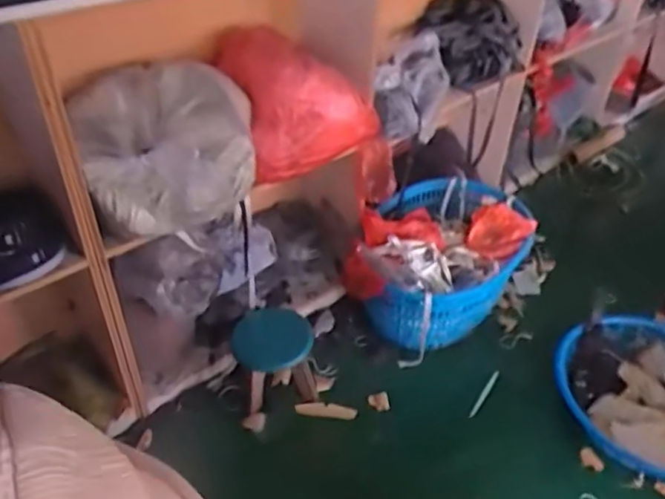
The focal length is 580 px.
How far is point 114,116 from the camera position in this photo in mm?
1269

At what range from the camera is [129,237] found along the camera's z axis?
1.245 meters

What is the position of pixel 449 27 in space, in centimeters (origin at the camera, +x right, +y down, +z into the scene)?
(38.4, -73.0, 191.7)

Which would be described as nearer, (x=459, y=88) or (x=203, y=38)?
(x=203, y=38)

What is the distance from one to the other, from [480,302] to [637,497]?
2.084ft

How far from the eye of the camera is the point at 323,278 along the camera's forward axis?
1944 mm

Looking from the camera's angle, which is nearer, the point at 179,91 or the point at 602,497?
the point at 179,91

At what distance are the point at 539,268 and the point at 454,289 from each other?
0.644m

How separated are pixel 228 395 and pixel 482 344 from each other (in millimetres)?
771

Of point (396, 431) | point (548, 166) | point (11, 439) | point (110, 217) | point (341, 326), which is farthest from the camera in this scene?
point (548, 166)

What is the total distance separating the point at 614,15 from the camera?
2.487m

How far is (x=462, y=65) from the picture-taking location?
195.9 cm

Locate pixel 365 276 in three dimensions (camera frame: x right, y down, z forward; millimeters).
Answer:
(96, 78, 1688)

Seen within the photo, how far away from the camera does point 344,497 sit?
5.067ft

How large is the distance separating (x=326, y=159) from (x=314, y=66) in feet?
0.740

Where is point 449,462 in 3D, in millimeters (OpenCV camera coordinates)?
(310, 565, 1546)

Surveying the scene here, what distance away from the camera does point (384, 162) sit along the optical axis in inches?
65.44

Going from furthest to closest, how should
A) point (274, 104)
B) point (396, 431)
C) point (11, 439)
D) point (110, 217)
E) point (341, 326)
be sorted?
point (341, 326)
point (396, 431)
point (274, 104)
point (110, 217)
point (11, 439)

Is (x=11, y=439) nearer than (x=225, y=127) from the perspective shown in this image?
Yes

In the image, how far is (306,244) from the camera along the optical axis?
1.887 metres

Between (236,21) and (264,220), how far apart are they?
0.658m

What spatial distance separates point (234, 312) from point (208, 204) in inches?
21.79

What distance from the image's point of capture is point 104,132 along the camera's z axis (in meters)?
1.239
